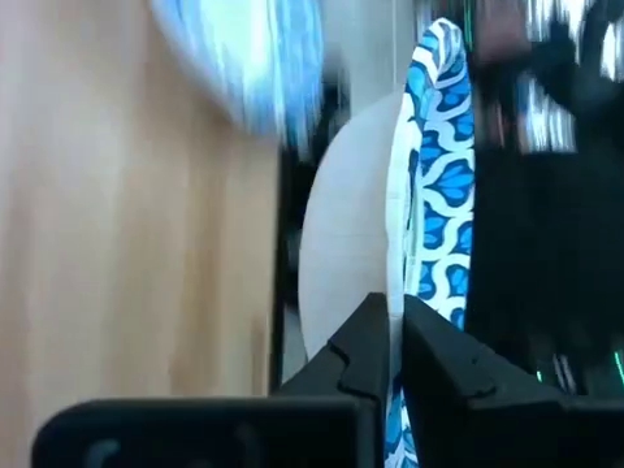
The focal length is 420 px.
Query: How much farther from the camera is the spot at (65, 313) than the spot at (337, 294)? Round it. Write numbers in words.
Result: Seven centimetres.
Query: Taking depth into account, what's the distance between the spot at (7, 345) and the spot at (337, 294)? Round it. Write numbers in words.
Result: Thirteen centimetres.
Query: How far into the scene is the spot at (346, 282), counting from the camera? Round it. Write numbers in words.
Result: Eleven centimetres.
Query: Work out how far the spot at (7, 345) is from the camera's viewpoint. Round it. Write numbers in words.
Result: Sixteen centimetres.
